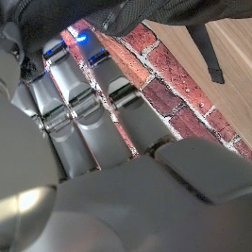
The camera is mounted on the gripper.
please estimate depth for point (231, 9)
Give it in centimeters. 19.9 cm, roughly.
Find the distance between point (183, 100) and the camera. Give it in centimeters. 58.6 cm from the camera.
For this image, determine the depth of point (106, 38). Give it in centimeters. Point (106, 38) sits about 54.2 cm away.
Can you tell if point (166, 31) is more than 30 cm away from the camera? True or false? True
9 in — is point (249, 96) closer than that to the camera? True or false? False
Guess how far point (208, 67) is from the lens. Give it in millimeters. 489 mm, roughly.
